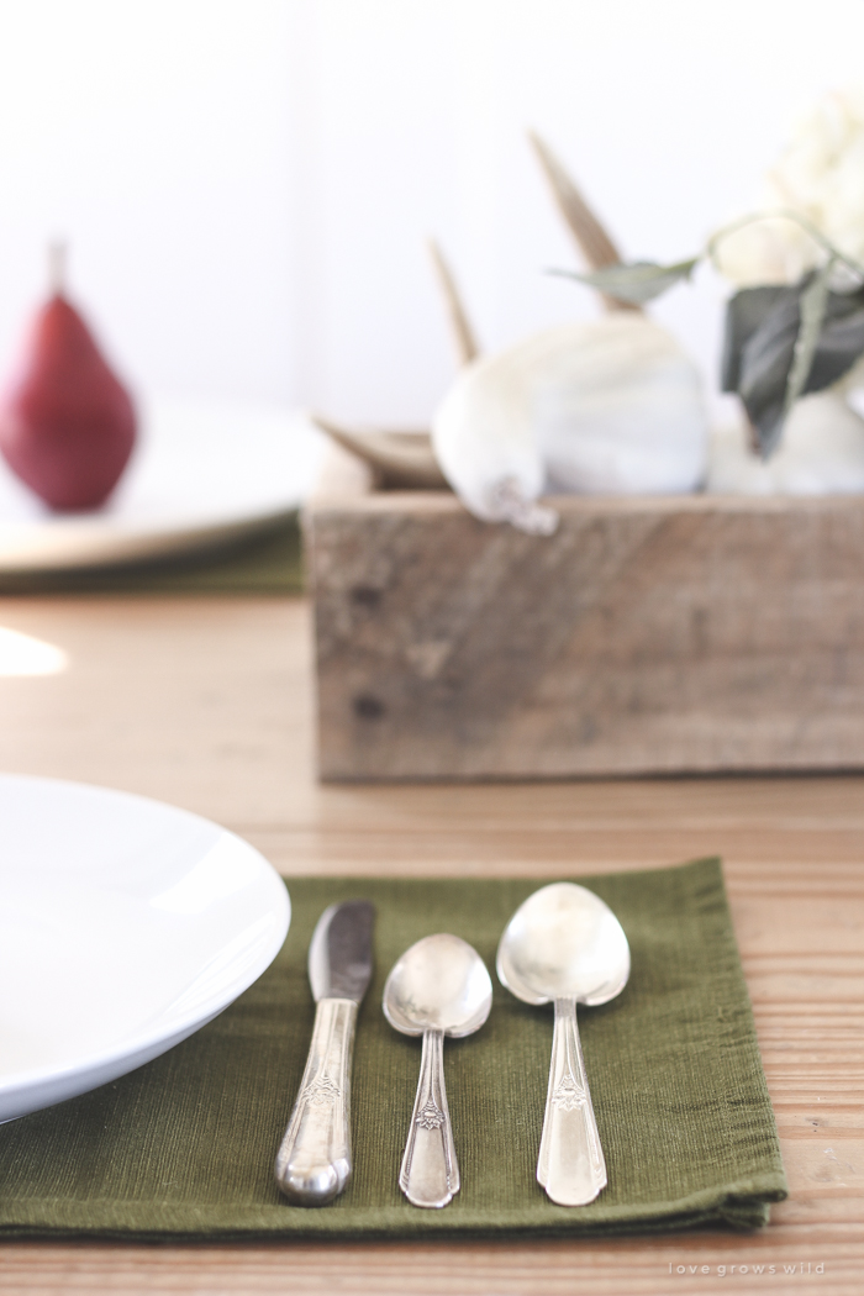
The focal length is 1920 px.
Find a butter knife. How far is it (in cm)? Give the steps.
Pixel: (328, 1058)
Endpoints: (307, 1206), (351, 900)
Size in pixels = √((351 - 307)² + (1206 - 900)²) = 309 px
Actual size ≈ 10.5 cm
Distance = focal length × actual size / size in pixels = 1920 × 10.5 / 309 = 65.2 cm
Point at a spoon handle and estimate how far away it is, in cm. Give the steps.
Pixel: (569, 1121)
Endpoints: (564, 1000), (574, 1204)
Size in pixels = √((574 - 564)² + (1204 - 1000)²) = 204 px
Actual size ≈ 6.7 cm
Distance = focal length × actual size / size in pixels = 1920 × 6.7 / 204 = 63.1 cm
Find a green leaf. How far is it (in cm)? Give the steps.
Pixel: (809, 333)
Endpoints: (784, 417), (830, 257)
Size in pixels = √((830 - 784)² + (417 - 257)²) = 166 px
Actual size ≈ 7.5 cm
Distance = focal length × actual size / size in pixels = 1920 × 7.5 / 166 = 86.7 cm
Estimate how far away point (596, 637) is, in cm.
90.9
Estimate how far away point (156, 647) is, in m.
1.10
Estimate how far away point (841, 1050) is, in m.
0.69
